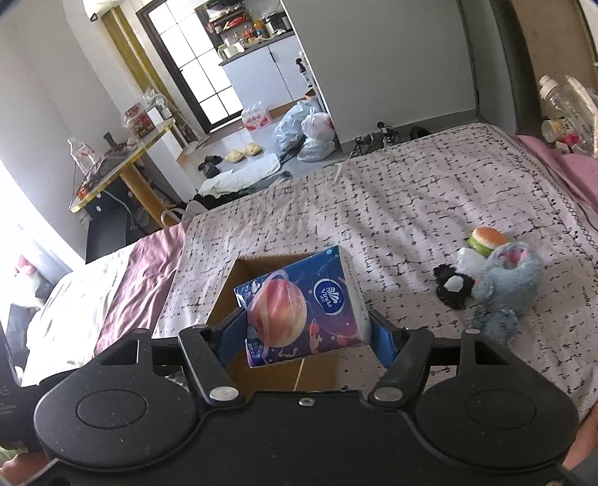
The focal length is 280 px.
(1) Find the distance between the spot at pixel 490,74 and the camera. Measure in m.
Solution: About 1.0 m.
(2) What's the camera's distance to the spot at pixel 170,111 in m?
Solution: About 2.6 m.
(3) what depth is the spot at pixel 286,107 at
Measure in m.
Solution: About 2.3 m.
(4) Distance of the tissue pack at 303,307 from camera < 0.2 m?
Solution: Yes.
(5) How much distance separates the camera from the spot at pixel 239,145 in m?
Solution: About 2.2 m.
